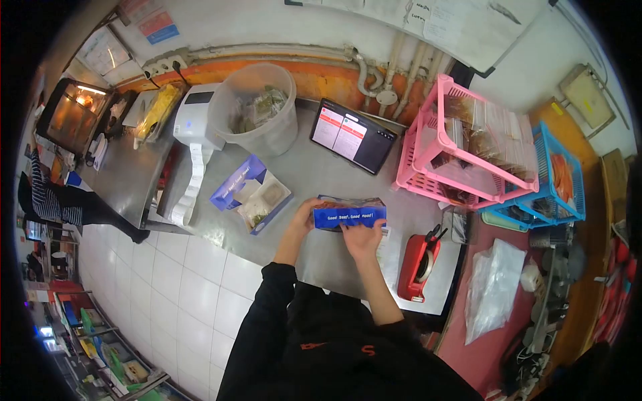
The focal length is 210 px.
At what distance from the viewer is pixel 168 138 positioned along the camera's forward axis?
24.89 inches

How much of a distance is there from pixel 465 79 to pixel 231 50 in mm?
690

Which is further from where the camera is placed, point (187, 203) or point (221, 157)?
point (221, 157)

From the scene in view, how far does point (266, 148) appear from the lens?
0.628 meters

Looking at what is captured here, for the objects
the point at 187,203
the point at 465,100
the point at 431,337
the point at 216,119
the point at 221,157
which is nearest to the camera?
the point at 465,100

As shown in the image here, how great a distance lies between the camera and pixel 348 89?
0.589 m

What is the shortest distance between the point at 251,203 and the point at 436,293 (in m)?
0.658

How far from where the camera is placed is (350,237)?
50.2cm

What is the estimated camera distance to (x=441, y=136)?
0.999ft

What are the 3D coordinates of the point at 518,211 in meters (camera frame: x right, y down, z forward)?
(0.712, 0.021, 0.524)

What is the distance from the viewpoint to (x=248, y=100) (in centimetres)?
60.5

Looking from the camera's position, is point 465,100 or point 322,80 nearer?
point 465,100

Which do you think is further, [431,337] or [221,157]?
[431,337]

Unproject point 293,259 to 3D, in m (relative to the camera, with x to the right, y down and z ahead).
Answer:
(-0.081, 0.121, 0.453)

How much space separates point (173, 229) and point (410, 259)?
1009mm

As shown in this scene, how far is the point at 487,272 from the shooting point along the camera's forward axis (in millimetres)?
496

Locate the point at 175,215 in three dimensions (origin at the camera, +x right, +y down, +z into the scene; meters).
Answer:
(-0.544, 0.033, 0.583)

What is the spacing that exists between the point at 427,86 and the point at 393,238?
460 mm

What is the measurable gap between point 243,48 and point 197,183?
505mm

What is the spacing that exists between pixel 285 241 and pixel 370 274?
207 millimetres

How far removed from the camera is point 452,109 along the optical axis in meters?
0.357

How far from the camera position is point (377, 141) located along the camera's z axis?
1.852 feet

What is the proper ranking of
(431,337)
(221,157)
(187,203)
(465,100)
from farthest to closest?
(431,337) → (221,157) → (187,203) → (465,100)
